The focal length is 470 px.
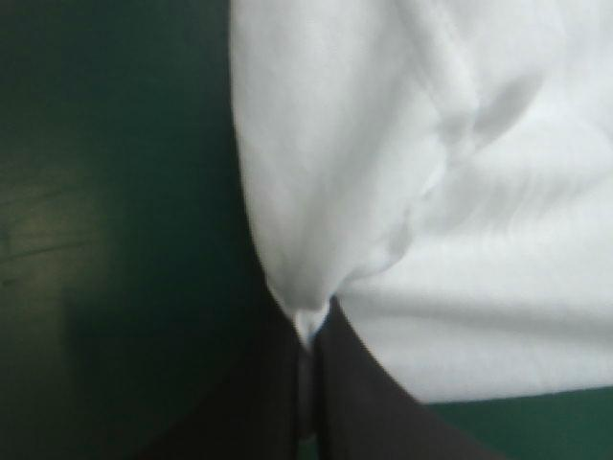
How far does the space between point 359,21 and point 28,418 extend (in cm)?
12.8

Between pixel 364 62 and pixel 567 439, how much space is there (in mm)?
122

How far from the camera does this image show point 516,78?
0.126 meters

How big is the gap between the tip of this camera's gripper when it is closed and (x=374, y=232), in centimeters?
3.0

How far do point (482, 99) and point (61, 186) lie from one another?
106 mm

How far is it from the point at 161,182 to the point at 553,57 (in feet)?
0.351

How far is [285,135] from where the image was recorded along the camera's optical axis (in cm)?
12.1

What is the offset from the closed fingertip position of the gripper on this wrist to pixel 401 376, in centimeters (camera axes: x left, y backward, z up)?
(-2.5, -0.7, -1.4)

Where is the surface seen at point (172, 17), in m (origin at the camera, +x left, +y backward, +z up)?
(0.030, -0.109, 0.043)

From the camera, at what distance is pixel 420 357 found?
0.421 feet

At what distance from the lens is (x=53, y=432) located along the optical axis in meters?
0.118

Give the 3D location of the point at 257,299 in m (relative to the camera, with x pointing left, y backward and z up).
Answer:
(0.012, -0.121, -0.024)

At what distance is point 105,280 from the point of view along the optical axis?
11.5 centimetres

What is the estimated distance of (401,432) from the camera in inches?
2.50

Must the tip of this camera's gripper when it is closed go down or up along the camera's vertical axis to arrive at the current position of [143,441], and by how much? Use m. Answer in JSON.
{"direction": "down", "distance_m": 0.028}

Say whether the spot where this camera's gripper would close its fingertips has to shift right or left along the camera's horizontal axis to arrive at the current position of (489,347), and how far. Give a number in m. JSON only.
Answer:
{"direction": "right", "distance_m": 0.050}

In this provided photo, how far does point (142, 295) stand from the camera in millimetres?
116

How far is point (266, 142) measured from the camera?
12.0cm

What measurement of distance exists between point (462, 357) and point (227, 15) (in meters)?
0.107

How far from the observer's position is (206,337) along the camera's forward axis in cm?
12.0

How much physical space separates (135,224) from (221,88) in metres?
0.039

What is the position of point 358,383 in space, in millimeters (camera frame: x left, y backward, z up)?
(-9, -78, -29)
